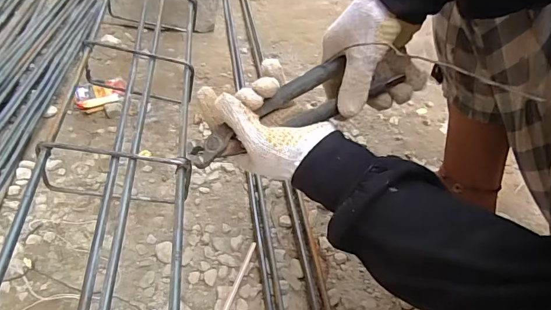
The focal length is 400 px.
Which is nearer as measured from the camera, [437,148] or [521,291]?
[521,291]

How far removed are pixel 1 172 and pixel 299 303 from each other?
17.31 inches

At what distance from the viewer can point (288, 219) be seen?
56.4 centimetres

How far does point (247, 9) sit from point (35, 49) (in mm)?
568

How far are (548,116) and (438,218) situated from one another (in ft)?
0.596

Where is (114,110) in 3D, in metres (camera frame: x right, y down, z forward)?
(-0.283, -0.078, 0.680)

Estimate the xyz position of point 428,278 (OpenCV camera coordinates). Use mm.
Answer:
(106, 87, 283)

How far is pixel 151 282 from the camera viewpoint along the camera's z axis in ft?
1.483

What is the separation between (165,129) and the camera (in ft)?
2.183

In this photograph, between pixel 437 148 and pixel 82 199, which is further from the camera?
pixel 437 148

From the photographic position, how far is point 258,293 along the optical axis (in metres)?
0.468

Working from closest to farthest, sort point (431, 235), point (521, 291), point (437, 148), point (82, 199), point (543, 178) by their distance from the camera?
1. point (521, 291)
2. point (431, 235)
3. point (543, 178)
4. point (82, 199)
5. point (437, 148)

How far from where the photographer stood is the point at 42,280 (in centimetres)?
42.1

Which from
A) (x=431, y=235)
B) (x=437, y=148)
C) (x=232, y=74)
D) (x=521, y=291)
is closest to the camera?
(x=521, y=291)

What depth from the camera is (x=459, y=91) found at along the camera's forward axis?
18.73 inches

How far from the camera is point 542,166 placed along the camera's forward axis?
41.4 cm

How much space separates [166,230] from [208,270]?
8.3cm

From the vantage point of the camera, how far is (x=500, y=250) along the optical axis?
27.1 centimetres

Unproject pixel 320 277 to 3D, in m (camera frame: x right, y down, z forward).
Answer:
(0.057, 0.155, 0.503)

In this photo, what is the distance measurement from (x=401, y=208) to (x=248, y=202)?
0.991 ft

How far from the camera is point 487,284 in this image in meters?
0.257

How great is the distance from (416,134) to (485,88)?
1.054 feet

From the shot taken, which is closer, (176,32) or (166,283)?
(166,283)
